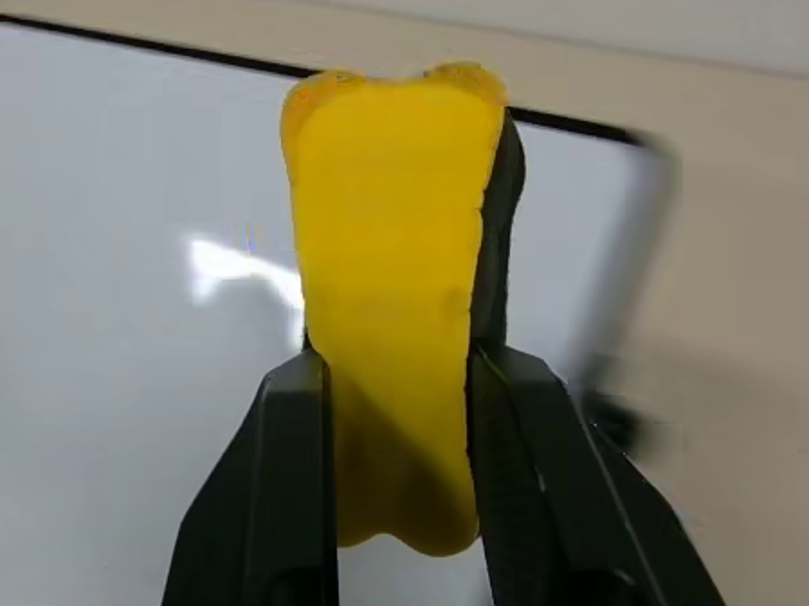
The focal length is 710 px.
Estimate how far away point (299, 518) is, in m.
0.07
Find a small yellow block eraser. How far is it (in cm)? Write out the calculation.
Position in the image: (395, 291)
Opposite edges: (366, 537), (396, 80)
Apparent size = √((396 − 366)² + (537 − 80)²) = 458 px
Real size ≈ 5.9 cm
Depth = focal length × real size / apparent size = 710 × 5.9 / 458 = 9.1 cm
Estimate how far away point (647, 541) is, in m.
0.07
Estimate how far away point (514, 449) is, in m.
0.07
